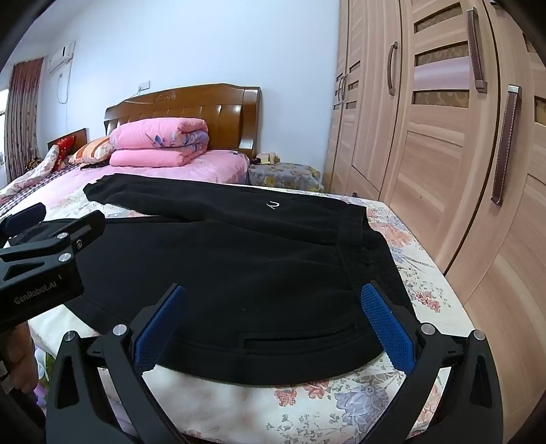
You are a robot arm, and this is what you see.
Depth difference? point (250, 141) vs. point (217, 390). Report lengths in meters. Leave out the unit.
1.516
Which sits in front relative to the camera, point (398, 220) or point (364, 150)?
point (398, 220)
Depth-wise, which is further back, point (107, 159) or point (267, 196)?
point (107, 159)
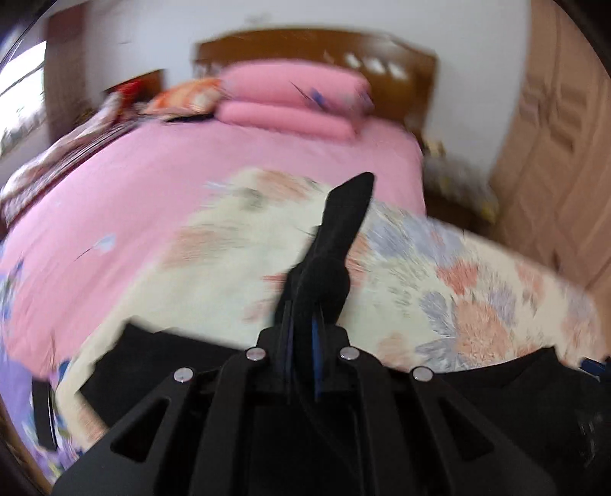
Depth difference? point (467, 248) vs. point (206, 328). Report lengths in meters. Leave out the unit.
0.118
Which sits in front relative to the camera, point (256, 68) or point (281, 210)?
point (281, 210)
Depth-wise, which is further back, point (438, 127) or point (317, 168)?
point (438, 127)
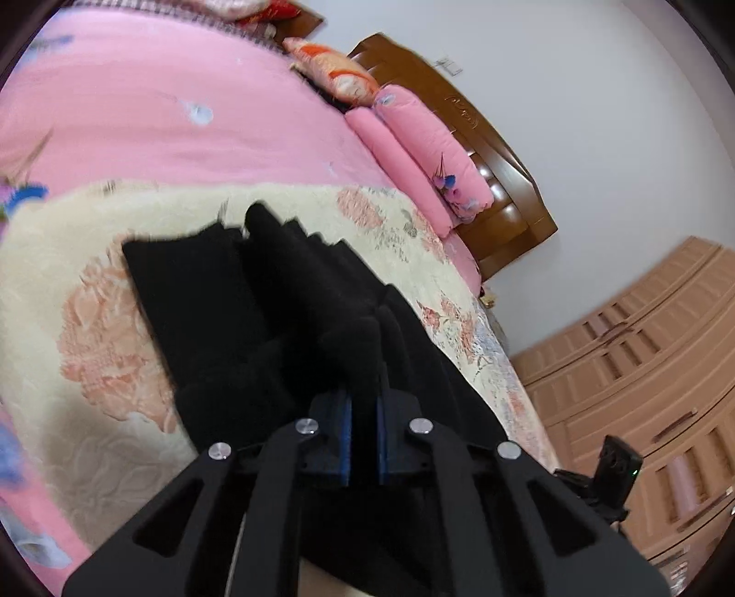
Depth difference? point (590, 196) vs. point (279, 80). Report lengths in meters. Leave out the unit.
0.524
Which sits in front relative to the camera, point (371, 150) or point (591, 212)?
point (371, 150)
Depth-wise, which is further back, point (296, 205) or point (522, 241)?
point (522, 241)
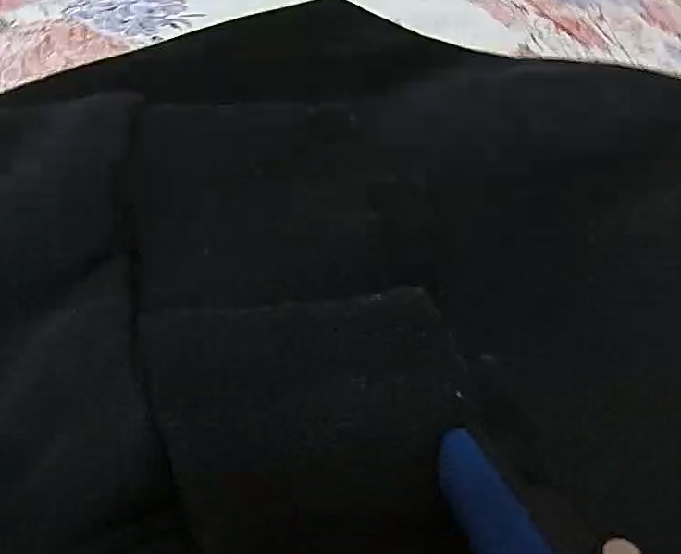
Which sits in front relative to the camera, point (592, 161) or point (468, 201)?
point (468, 201)
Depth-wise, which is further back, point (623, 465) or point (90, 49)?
point (90, 49)
